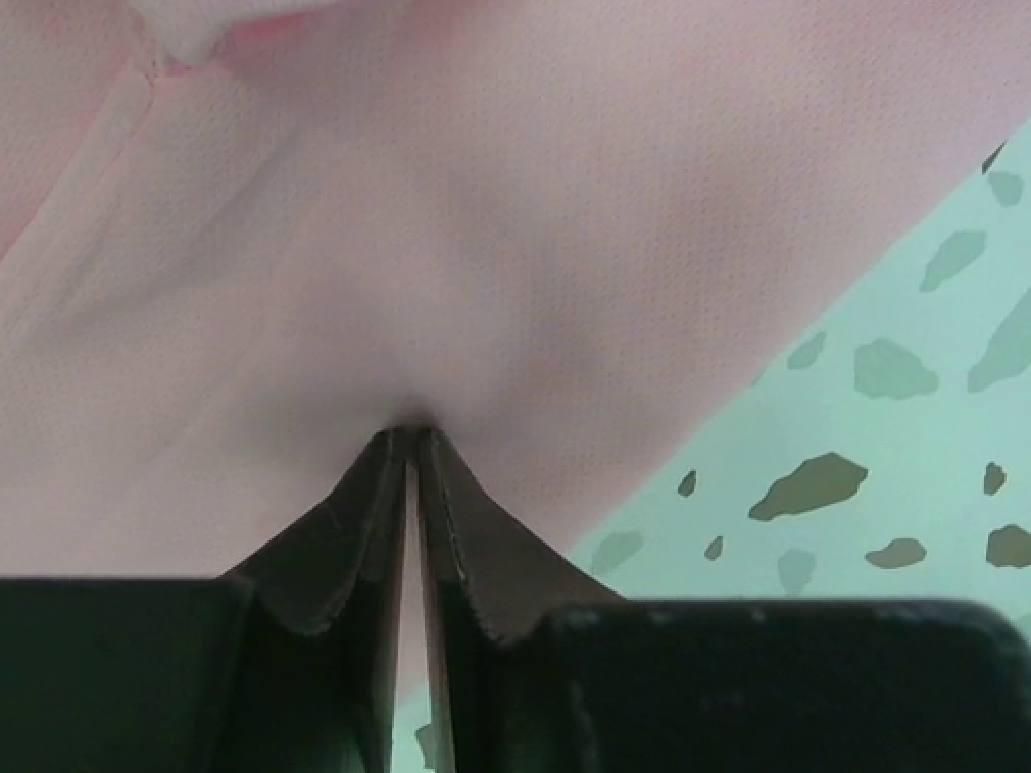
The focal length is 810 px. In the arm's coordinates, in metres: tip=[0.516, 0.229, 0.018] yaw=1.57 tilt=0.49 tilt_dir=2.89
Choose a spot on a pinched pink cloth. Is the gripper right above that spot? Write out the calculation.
Pinched pink cloth: pixel (174, 170)
Where the gripper would land: (406, 445)
Gap right in the picture ≈ -0.035 m
Gap up in the picture ≈ 0.053 m
Picture right, in the arm's axes = (cos(yaw), sin(yaw)) = (cos(1.57), sin(1.57)) = (0.001, 1.000)
Picture up, in the arm's axes = (-sin(yaw), cos(yaw)) = (-1.000, 0.001)
Move = gap right × picture right + gap up × picture up = -0.035 × (0.001, 1.000) + 0.053 × (-1.000, 0.001) = (-0.053, -0.035) m
Target = tip + move = (0.516, 0.229) + (-0.053, -0.035) = (0.463, 0.194) m
Distance to move = √((-0.053)² + (-0.035)²) = 0.064 m
Lined up (within 0.02 m)? 0.064 ≥ 0.02, so no
